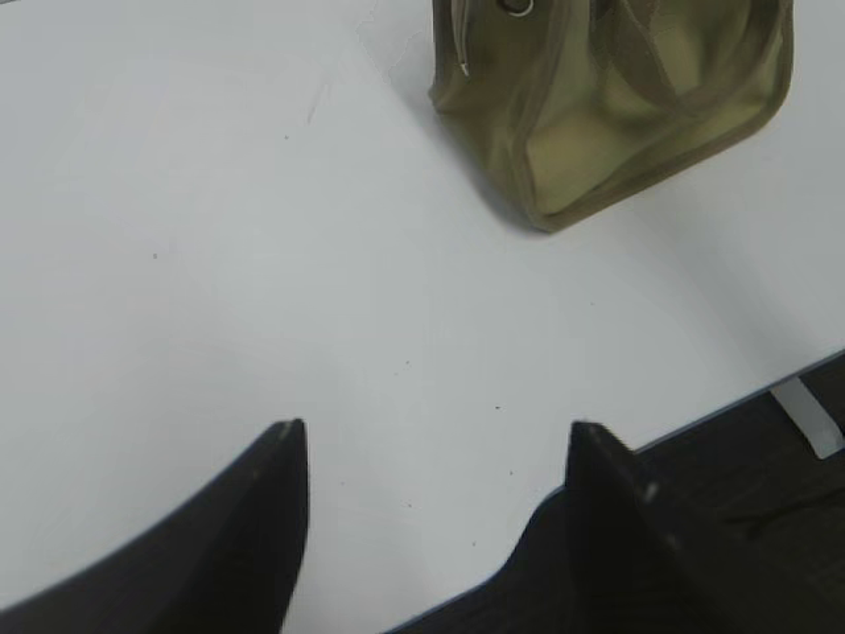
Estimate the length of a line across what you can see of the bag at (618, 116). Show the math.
Physical span ≈ 22.9 cm
Edge pixels: (440, 116), (773, 116)
Span in the image = 773 - 440 = 333 px
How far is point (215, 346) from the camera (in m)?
0.390
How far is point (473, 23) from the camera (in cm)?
37.4
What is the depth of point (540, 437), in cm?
35.2
